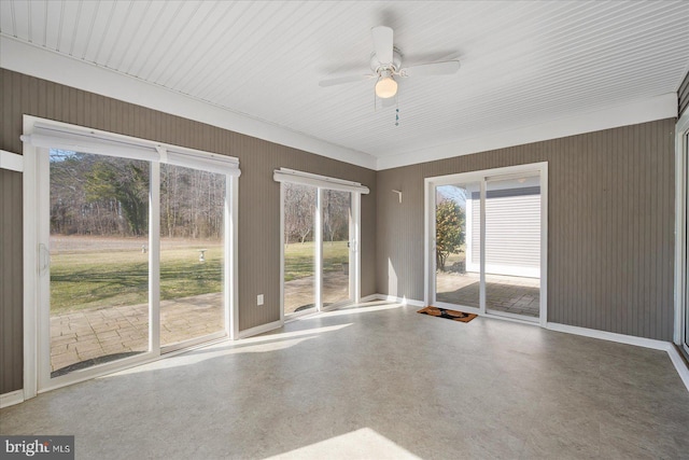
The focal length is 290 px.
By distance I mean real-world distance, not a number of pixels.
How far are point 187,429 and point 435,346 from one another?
2.46m

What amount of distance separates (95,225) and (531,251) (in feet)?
17.1

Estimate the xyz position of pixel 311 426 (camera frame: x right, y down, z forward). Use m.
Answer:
(-0.22, 1.32, 1.94)

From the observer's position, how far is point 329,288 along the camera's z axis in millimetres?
4824

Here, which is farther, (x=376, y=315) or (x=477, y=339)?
(x=376, y=315)

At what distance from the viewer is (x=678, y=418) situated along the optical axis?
1.99 meters

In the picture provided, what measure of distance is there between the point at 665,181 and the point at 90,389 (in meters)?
5.87

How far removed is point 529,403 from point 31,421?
11.5 feet

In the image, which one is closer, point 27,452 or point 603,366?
point 27,452

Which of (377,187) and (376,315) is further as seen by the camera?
(377,187)

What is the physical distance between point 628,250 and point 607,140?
1306 mm

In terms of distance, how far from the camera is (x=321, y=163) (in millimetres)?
4582

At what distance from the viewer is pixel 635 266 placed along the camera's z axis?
326 centimetres

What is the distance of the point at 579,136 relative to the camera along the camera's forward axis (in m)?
3.61

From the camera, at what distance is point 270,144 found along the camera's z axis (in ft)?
12.8

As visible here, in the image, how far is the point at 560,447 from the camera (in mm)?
1734

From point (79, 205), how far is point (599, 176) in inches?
216

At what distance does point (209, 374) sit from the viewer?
2633 mm

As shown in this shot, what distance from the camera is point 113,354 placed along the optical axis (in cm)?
269

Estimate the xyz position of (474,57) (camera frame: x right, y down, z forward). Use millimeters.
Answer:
(1062, -1410, 2367)

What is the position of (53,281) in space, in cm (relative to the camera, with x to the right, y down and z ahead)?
(-242, 43, 240)

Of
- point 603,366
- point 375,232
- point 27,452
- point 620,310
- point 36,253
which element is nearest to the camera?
point 27,452

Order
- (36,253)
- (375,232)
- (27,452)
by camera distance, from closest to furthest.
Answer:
(27,452)
(36,253)
(375,232)
